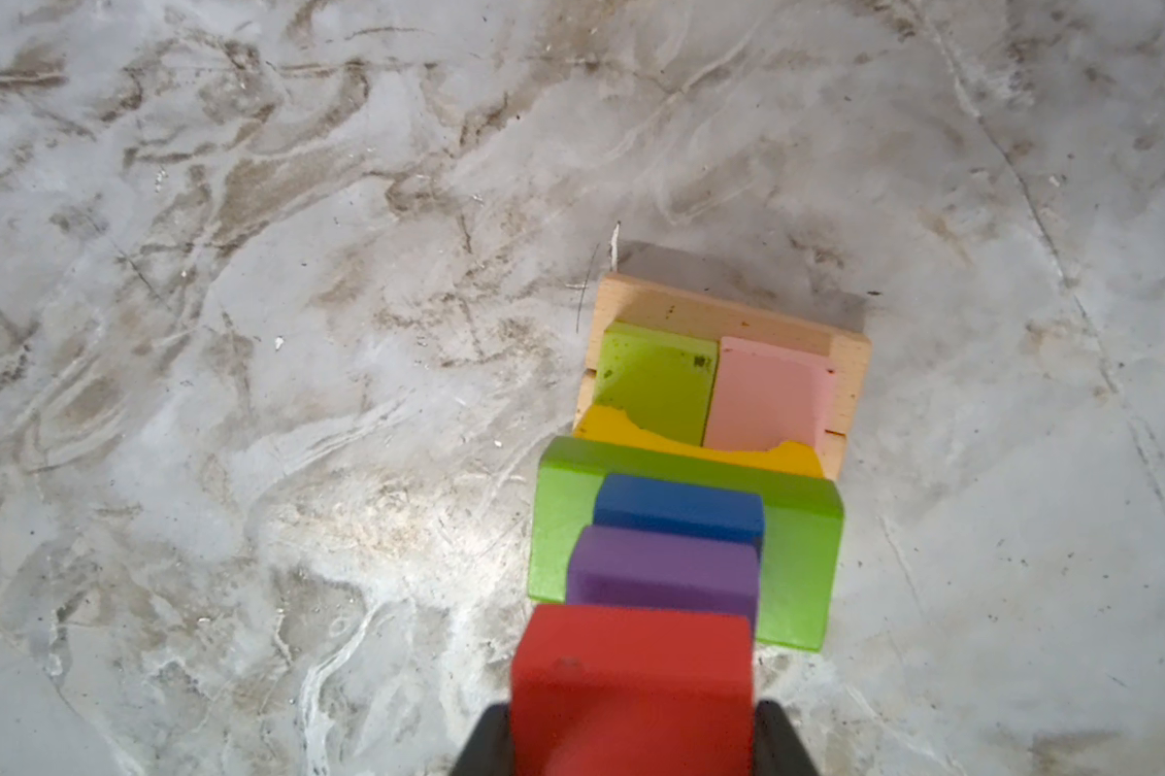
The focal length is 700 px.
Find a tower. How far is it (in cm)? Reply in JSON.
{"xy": [686, 525], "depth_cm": 11.9}
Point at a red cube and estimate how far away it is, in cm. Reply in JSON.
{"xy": [631, 757], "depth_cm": 8.5}
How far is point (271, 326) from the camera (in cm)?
21.9
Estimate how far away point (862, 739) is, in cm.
21.8
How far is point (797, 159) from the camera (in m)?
0.191
